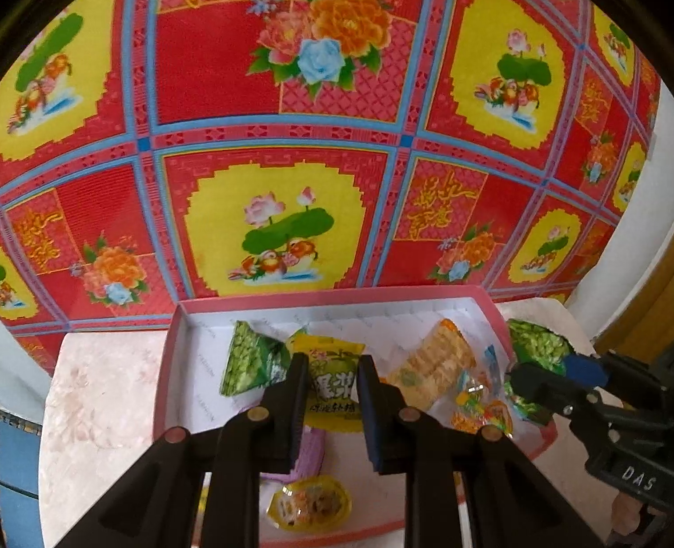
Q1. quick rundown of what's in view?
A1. A shallow pink-edged box of small wrapped packets on a pale table, a red and yellow floral covering behind it, and a black gripper in front.

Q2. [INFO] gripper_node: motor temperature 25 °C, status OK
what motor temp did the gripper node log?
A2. 25 °C

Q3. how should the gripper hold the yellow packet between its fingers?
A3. Lightly, so the contents don't get crushed.

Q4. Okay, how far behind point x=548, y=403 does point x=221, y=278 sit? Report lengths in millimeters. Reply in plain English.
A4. 92 millimetres, approximately.

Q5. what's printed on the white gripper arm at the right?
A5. The arm is actually black, not white, and it has DAS printed on it.

